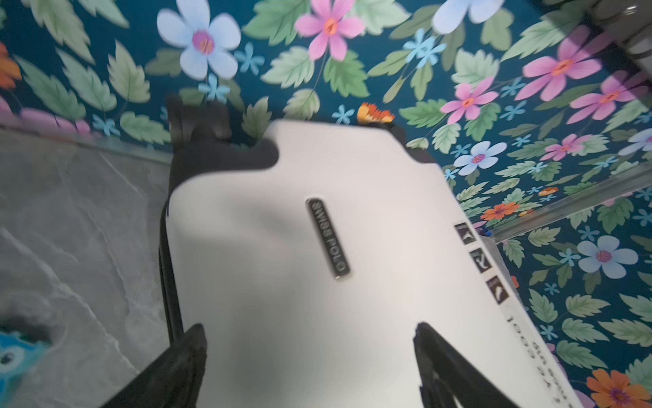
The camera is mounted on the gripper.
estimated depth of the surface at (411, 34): 27.0 cm
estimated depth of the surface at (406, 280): 17.9 cm
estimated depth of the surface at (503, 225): 65.3 cm
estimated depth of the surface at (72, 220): 28.2 cm
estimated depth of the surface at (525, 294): 63.3 cm
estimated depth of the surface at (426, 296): 17.8 cm
